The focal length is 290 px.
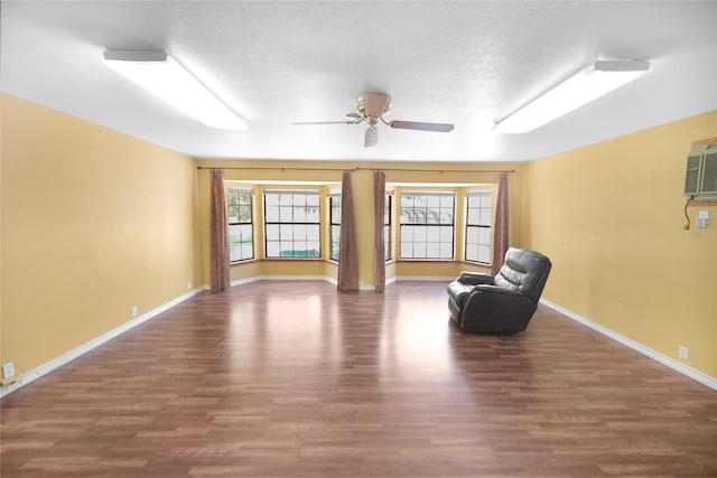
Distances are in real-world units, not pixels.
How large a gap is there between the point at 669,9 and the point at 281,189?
20.7 ft

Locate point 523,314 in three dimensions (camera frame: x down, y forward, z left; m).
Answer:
(0.94, 3.68, -2.06)

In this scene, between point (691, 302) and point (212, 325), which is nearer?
point (691, 302)

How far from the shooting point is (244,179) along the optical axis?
18.9 feet

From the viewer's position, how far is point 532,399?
2475 mm

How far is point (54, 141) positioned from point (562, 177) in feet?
20.9

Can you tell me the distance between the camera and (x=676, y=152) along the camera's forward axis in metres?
2.98

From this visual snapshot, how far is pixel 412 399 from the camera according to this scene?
8.09ft

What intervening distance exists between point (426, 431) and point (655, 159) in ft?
12.0

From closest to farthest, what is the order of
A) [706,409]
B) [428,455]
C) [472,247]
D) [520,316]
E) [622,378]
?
[428,455] < [706,409] < [622,378] < [520,316] < [472,247]

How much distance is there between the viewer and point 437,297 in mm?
5543

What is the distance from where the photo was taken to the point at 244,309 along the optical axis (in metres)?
4.72

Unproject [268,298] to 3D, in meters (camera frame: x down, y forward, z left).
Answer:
(1.08, 5.38, 1.64)

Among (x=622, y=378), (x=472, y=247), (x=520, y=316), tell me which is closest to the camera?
(x=622, y=378)

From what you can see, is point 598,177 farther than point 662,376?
Yes

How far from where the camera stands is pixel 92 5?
1424mm

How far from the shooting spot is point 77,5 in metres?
1.42

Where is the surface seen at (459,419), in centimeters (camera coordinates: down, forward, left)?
(137, 223, -77)

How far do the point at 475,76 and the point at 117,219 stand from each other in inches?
167

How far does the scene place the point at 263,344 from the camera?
3490 mm

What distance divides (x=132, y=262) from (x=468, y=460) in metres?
4.37

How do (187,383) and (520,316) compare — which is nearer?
(187,383)

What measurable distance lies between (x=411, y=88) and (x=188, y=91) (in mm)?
1680
